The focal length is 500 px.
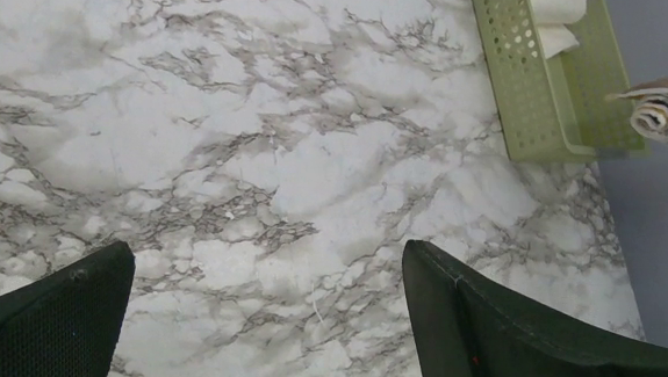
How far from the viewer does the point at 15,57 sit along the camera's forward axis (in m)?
0.356

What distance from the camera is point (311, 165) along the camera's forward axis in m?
0.494

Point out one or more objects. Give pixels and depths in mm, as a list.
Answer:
- basket (538, 89): 646 mm

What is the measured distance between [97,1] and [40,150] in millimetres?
140

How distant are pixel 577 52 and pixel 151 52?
2.173 ft

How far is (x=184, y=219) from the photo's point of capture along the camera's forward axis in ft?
1.327

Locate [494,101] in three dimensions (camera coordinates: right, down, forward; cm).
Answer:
(21.5, -11.8, 70.1)

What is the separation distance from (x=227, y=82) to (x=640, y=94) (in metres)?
0.427

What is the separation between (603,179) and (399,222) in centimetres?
48.0

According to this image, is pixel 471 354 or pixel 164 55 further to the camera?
pixel 164 55

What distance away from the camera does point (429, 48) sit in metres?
0.646

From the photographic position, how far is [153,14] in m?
0.432

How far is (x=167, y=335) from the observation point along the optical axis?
37.4 centimetres

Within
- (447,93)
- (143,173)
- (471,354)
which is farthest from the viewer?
(447,93)

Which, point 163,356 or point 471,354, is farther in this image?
point 163,356

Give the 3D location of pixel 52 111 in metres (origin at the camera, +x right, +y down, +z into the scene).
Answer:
(-0.213, -0.058, 0.362)

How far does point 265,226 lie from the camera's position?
447 mm

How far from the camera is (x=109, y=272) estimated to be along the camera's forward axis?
0.406ft
